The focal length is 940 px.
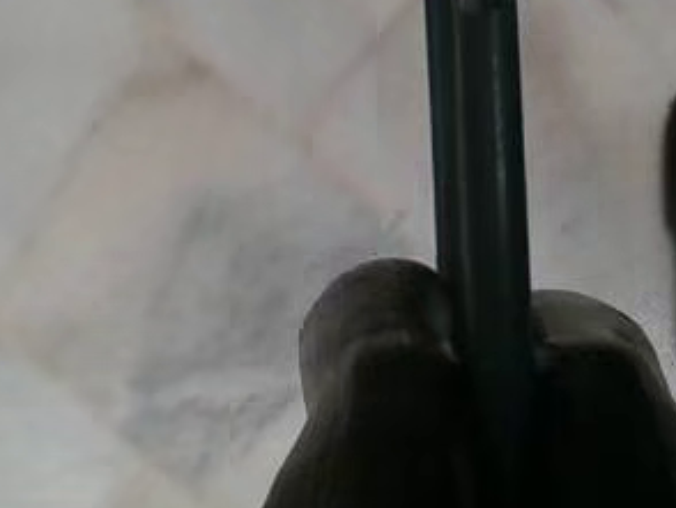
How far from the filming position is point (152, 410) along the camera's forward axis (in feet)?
2.237

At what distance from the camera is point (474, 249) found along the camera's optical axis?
0.076 metres

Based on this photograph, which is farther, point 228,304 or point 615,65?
point 228,304

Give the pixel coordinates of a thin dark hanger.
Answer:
[449,12]

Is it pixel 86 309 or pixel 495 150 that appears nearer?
pixel 495 150

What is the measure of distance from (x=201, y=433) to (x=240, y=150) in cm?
20.5

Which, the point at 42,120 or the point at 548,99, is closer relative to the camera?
the point at 548,99

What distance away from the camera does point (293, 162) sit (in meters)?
0.631

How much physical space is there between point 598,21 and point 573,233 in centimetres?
13.7

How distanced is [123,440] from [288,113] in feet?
0.879

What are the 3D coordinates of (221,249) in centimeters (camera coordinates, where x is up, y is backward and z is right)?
(0.3, -65.1, -7.9)

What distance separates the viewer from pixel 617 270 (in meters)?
0.604

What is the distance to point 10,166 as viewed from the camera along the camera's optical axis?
67.1 cm

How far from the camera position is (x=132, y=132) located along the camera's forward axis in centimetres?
64.9

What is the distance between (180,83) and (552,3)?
0.254 meters

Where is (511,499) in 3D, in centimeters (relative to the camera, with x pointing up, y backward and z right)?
(-1.8, -6.8, 1.3)

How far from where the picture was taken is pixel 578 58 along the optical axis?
0.585 metres

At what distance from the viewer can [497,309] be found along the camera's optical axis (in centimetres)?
7.5
